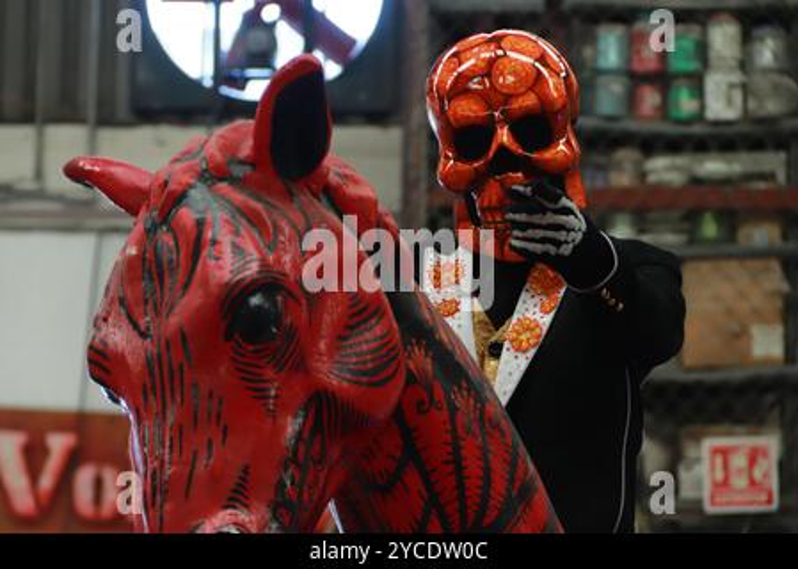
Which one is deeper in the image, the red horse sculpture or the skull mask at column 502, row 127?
The skull mask, it's more distant.
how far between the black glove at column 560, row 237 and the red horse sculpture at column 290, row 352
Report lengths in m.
It's about 0.55 m.
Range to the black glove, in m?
The depth is 3.09 m.
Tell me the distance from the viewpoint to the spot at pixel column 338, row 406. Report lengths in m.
It's 2.74 m away.
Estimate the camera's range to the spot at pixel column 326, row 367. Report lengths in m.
Around 2.74 m.
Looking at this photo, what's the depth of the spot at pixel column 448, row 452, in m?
About 2.83 m from the camera.
